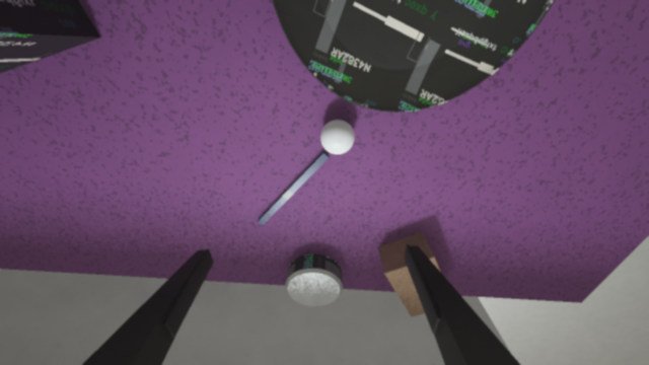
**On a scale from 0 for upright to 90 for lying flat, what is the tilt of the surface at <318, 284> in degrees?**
About 90°

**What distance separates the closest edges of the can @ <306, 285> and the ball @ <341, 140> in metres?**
About 0.17 metres

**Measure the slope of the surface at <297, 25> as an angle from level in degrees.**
About 26°

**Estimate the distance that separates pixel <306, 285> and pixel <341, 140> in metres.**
About 0.22 metres

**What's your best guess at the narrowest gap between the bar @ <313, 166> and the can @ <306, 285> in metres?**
About 0.08 metres

